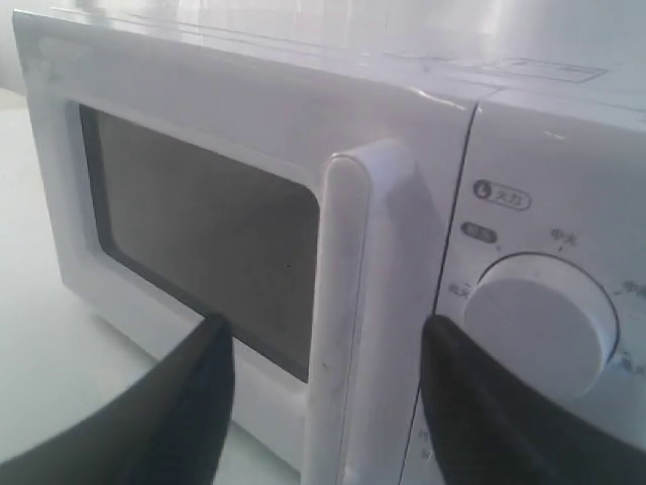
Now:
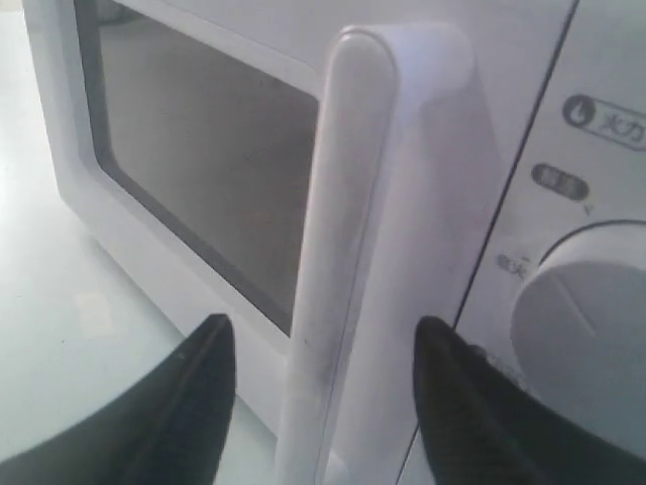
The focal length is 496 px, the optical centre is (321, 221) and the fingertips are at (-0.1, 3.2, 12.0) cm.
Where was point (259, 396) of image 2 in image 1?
[278, 437]
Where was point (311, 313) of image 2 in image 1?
[325, 341]
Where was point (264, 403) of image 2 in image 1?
[282, 442]
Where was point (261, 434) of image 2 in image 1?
[281, 471]
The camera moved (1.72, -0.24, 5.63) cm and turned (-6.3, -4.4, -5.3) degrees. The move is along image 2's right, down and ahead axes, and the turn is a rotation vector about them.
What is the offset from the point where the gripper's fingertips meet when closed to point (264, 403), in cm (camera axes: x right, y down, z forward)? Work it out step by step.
Same point in image 1: (282, 442)
Lens distortion: small
Corrected for the turn = (282, 442) rotated by (6.3, 4.4, 5.3) degrees = (304, 376)
Shift in x = 304 - 264 = 40 px
Pixels from centre = 304 - 321 = -17 px
Depth = (focal length * move right - pixels from centre * move ahead) / shift = (496 * 1.72 - (-17) * 5.63) / 40 = (853.12 - (-95.71)) / 40 = 948.83 / 40 = 23.7 cm
Right of the camera = (x - centre x) * depth / focal length = (264 - 321) * 23.7 / 496 = -2.7 cm
Down from the camera = (y - centre y) * depth / focal length = (403 - 221) * 23.7 / 496 = 8.7 cm
Offset = (right, down, depth) - fingertips = (-2.7, 8.7, 23.7) - (-0.1, 3.2, 12.0) = (-2.6, 5.5, 11.7) cm
If I closed now, would that point be between the fingertips? no
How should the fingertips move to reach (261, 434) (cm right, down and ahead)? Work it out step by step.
Same point in image 1: (281, 471)
Lens distortion: small
Corrected for the turn = (281, 471) rotated by (6.3, 4.4, 5.3) degrees = (301, 402)
Shift in x = 301 - 261 = 40 px
Pixels from centre = 301 - 321 = -20 px
Depth = (focal length * move right - pixels from centre * move ahead) / shift = (496 * 1.72 - (-20) * 5.63) / 40 = (853.12 - (-112.6)) / 40 = 965.72 / 40 = 24.1 cm
Right of the camera ≈ -2.9 cm
Down from the camera ≈ 10.2 cm
Offset = (right, down, depth) - fingertips = (-2.9, 10.2, 24.1) - (-0.1, 3.2, 12.0) = (-2.8, 7.0, 12.1) cm
If I closed now, would that point be between the fingertips? no
